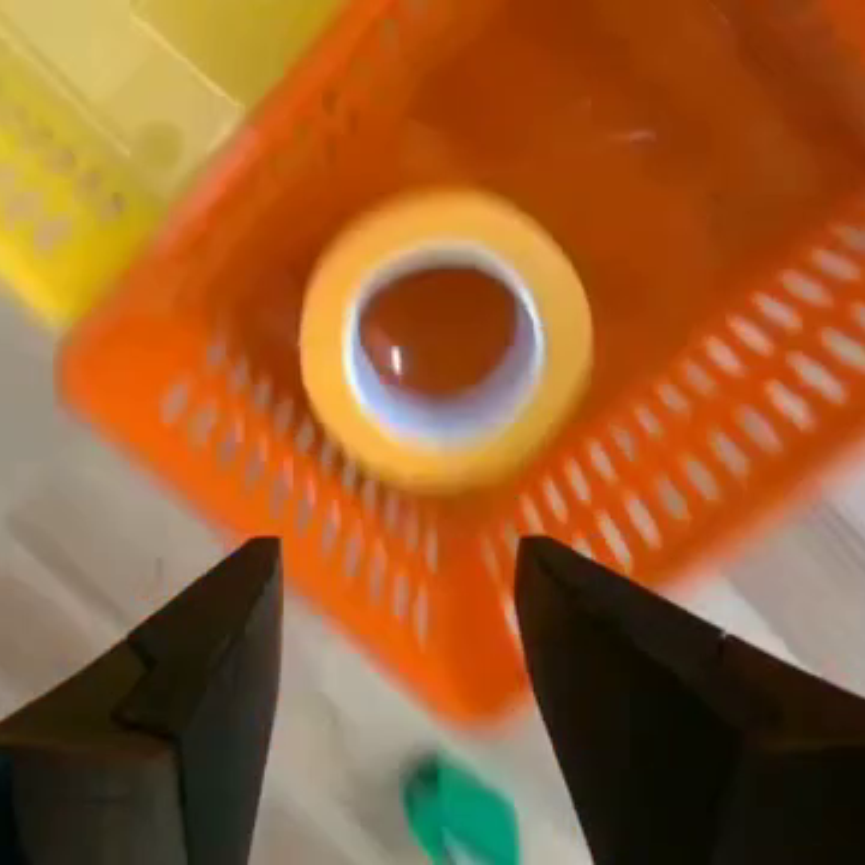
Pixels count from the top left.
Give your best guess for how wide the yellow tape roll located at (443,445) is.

about 6.0 cm

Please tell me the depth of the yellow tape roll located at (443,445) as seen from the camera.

about 17.1 cm

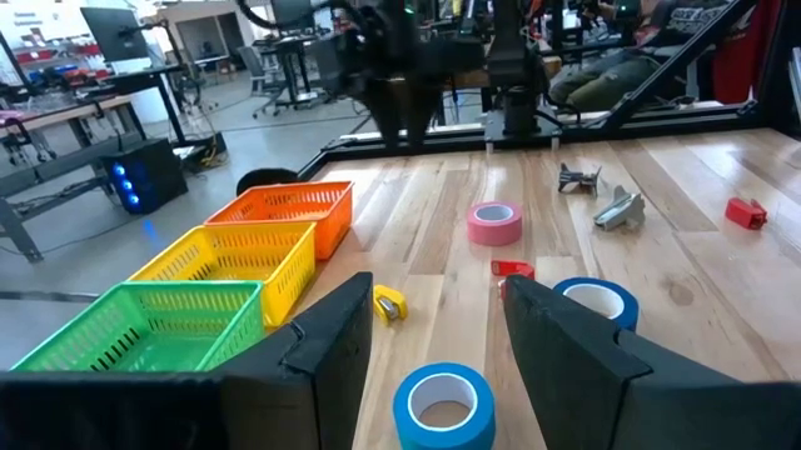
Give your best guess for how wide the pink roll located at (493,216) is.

about 5.6 cm

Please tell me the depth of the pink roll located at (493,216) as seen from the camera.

about 46.3 cm

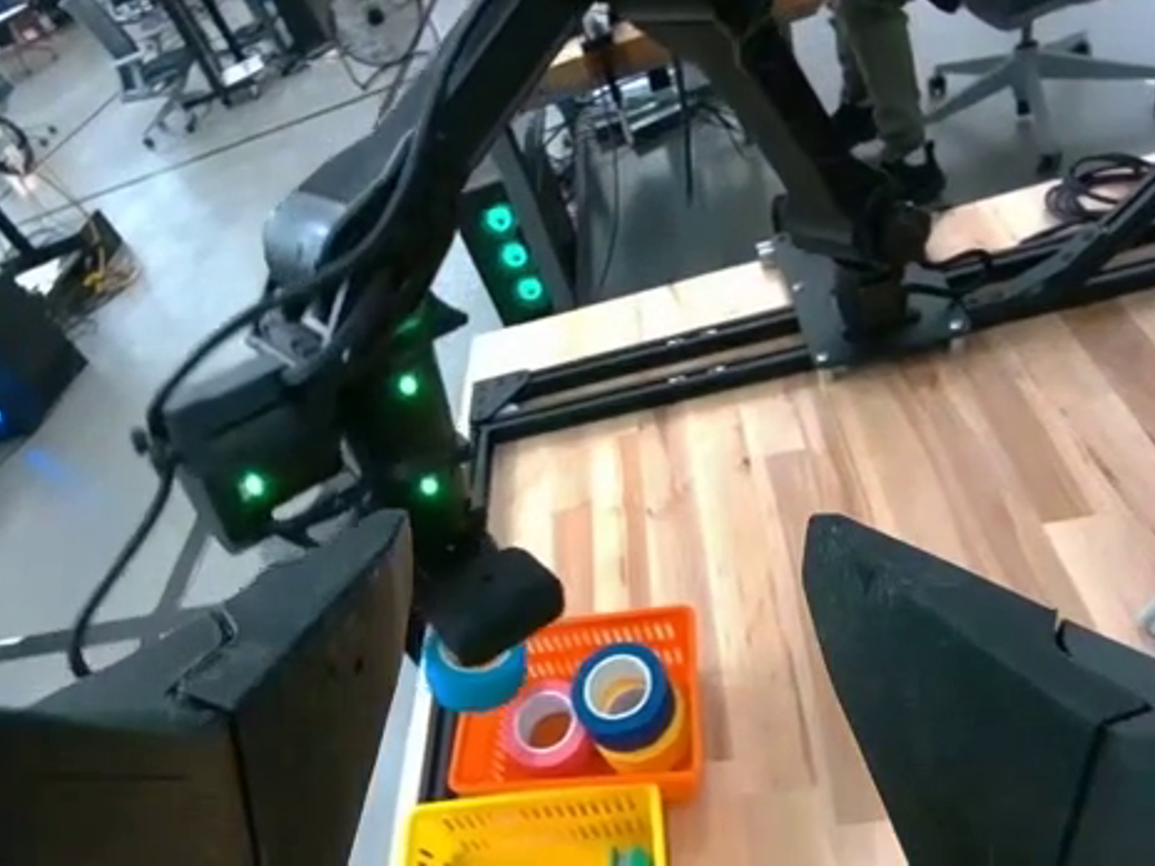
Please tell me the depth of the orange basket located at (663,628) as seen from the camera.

about 52.5 cm

